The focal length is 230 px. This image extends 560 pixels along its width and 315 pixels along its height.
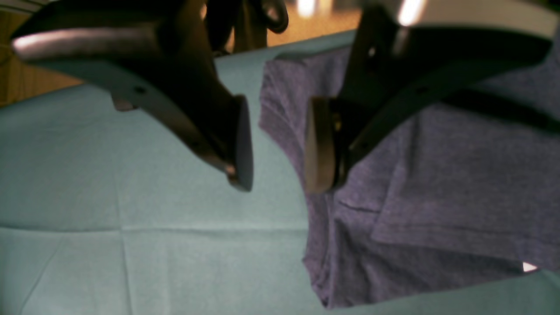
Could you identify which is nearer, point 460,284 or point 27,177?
point 460,284

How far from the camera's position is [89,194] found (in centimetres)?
30.2

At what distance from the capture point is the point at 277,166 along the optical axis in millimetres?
236

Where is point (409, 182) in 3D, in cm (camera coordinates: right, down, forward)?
(8.7, 1.7, 15.9)

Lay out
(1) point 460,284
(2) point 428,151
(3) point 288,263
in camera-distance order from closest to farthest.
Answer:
(2) point 428,151 → (1) point 460,284 → (3) point 288,263

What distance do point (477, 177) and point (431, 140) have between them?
45 mm

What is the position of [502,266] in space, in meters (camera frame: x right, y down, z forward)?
(0.178, 0.087, 0.186)

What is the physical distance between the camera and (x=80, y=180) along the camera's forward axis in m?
0.304

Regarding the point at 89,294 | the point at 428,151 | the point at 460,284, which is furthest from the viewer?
the point at 89,294

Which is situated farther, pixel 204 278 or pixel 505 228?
pixel 204 278

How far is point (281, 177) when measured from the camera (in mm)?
236

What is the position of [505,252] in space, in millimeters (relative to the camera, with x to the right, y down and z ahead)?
(173, 73, 180)

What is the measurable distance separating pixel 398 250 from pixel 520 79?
0.503 feet

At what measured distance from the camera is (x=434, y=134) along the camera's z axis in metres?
0.153

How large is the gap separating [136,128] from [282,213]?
19.6 cm

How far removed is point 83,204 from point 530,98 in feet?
1.507

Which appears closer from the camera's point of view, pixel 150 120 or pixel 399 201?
pixel 399 201

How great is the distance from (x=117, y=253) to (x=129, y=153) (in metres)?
0.130

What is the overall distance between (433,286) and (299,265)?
0.117 m

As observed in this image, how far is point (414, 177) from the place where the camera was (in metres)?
0.159

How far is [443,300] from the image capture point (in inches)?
8.23

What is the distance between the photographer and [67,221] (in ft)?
1.040

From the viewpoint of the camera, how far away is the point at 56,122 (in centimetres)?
30.5
